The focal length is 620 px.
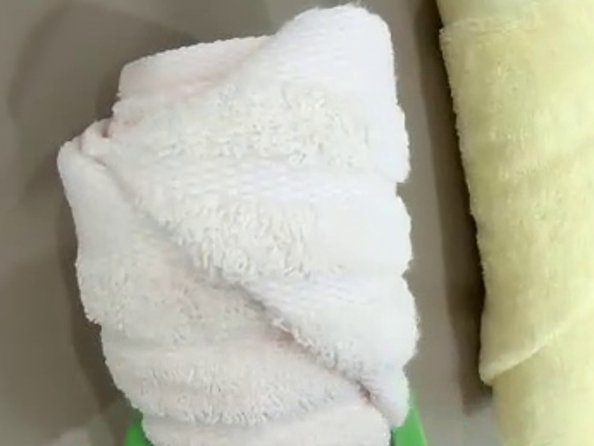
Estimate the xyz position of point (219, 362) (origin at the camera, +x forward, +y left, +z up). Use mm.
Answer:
(107, 13, -24)

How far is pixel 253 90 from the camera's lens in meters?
0.10

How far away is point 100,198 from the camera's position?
10.8cm

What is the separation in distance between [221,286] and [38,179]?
0.06m

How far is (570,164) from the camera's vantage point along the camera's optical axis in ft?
0.64

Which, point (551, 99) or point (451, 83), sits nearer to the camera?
point (551, 99)

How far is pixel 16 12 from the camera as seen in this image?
12.4cm

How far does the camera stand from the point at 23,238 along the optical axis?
13.1 cm

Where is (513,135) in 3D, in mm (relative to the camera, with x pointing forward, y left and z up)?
(201, -73, 30)

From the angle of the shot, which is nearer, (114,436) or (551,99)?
(114,436)

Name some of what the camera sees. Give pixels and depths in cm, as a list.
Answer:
- rolled cream-peach terry towel [252,321]: 10.7 cm
- rolled pale yellow terry towel [558,183]: 19.8 cm

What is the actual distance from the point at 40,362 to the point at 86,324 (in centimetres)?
1.5

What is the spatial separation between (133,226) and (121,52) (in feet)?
0.18

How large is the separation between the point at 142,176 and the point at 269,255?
0.084ft

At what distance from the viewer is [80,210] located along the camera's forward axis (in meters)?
0.11

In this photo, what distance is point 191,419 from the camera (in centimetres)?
10.9

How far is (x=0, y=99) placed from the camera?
0.12 meters

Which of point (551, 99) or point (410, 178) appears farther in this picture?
point (410, 178)
